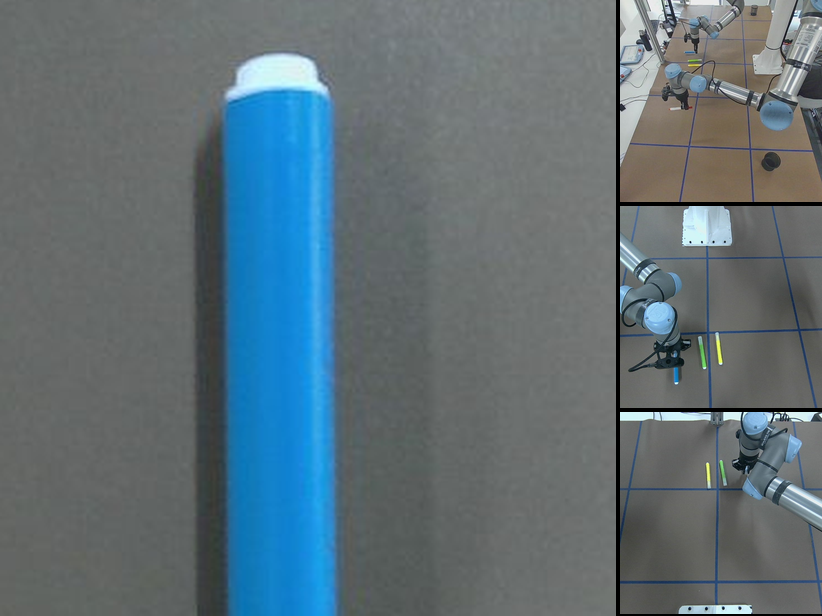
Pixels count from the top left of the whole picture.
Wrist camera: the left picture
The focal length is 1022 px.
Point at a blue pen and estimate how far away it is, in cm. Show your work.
Pixel: (284, 448)
Endpoints: (228, 463), (336, 461)
Span in the image = sqrt((336 - 228)^2 + (463 - 461)^2) = 108 px
Physical span ≈ 1.4 cm
Distance = focal length * physical span / span in the image = 1022 * 1.4 / 108 = 13.2 cm
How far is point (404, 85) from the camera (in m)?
0.159
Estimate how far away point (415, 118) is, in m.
0.159
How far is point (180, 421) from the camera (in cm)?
15.6
